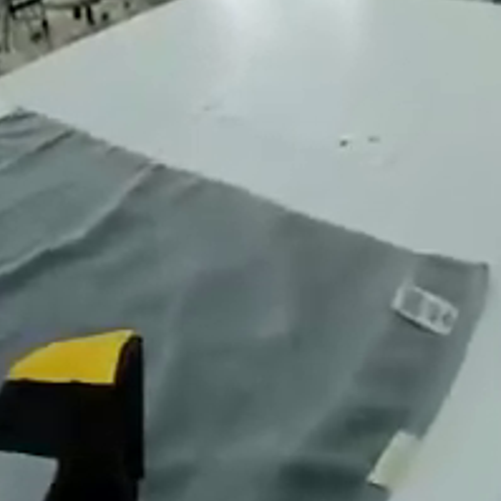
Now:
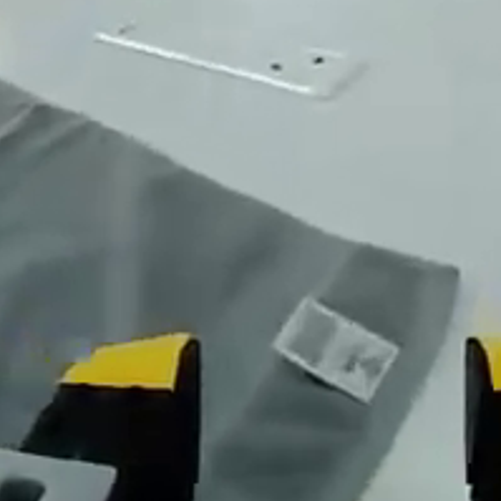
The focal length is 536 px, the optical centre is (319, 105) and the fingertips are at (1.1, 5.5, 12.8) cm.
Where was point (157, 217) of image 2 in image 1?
[290, 239]
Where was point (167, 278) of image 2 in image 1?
[307, 276]
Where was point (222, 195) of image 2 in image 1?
[326, 226]
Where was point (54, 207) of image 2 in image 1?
[204, 236]
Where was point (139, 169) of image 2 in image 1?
[264, 210]
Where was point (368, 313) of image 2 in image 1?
[439, 290]
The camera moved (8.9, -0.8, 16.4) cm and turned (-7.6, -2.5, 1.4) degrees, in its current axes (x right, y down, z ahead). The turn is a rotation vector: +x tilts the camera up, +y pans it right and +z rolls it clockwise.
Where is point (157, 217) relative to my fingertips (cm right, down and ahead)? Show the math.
In image 1: (290, 239)
Lens distortion: small
Without the rotation = (290, 239) rotated by (7.6, 2.5, -1.4) degrees = (316, 166)
Disparity in x = 316 - 157 = 159 px
Pixels from centre = 316 - 319 = -3 px
Depth = (focal length * move right - pixels from centre * move ahead) / disparity = (536 * 8.9 - (-3) * 16.4) / 159 = (4770.4 - (-49.2)) / 159 = 4819.6 / 159 = 30.3 cm
Right of the camera: about -9.6 cm
Down from the camera: about 6.7 cm
Offset = (right, down, depth) - fingertips = (-9.6, 6.7, 30.3) - (1.1, 5.5, 12.8) = (-10.7, 1.2, 17.5) cm
Between the fingers? no
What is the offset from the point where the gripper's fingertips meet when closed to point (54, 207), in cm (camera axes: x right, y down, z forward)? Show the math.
In image 1: (204, 236)
Lens distortion: too large to triangulate
Depth by eye: about 30.6 cm
Right of the camera: about -16.9 cm
Down from the camera: about 6.5 cm
Offset = (right, down, depth) - fingertips = (-16.9, 6.5, 30.6) - (1.1, 5.5, 12.8) = (-18.0, 1.0, 17.8) cm
Between the fingers? no
